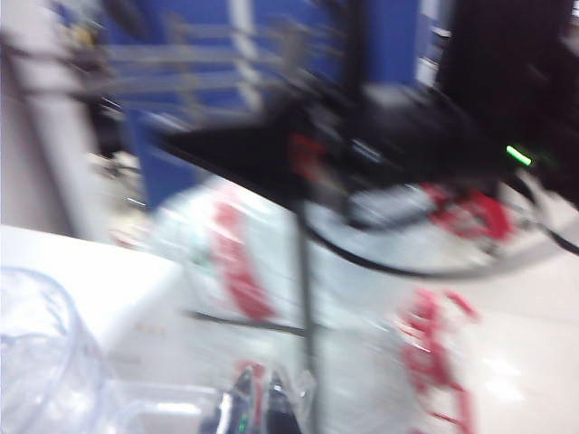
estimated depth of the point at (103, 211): 0.605 meters.
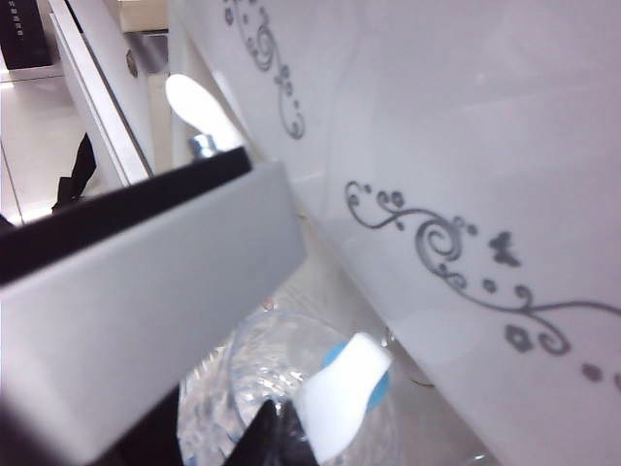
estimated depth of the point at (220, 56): 0.177 meters.
